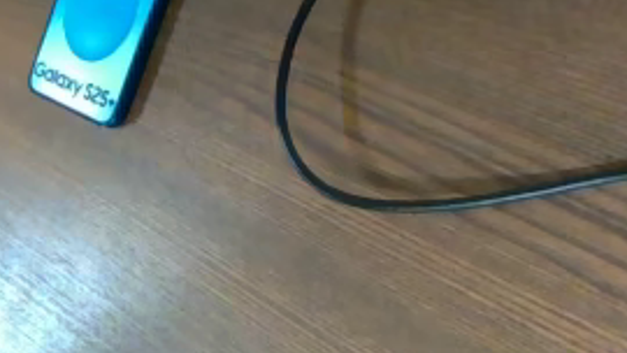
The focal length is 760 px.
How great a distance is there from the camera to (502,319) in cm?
27.9

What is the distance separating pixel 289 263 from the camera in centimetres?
32.5

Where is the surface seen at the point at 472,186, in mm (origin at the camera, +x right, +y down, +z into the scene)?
(60, 4, 291)

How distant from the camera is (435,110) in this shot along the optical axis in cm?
30.1

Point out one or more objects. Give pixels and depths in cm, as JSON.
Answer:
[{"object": "charger", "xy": [282, 103], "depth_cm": 31.7}]

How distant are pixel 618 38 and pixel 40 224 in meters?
0.297

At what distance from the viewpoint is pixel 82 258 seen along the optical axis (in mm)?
384

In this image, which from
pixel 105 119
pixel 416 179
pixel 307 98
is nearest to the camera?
pixel 416 179

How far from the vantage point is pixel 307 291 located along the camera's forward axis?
1.046 ft

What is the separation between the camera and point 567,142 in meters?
0.276

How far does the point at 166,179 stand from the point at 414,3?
0.144 meters

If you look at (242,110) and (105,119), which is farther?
(105,119)

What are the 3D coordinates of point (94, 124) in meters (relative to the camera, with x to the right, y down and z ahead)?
(-0.117, -0.028, 0.392)

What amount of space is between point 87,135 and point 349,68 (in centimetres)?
15.5

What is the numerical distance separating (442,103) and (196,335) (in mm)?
152

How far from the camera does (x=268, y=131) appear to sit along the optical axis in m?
0.338

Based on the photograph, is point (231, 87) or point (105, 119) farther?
point (105, 119)

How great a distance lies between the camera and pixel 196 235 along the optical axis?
1.150 feet
